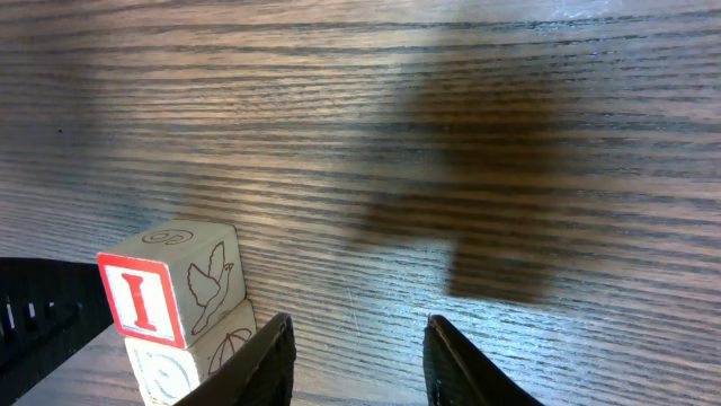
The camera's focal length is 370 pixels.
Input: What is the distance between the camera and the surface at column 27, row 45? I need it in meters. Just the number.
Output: 0.138
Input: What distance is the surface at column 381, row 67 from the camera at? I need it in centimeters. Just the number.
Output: 9.5
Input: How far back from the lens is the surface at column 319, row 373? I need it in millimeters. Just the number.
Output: 135
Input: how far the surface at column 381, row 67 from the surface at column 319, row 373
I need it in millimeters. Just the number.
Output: 109
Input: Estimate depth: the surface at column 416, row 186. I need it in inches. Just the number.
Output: 4.0
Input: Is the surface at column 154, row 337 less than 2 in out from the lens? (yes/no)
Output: no
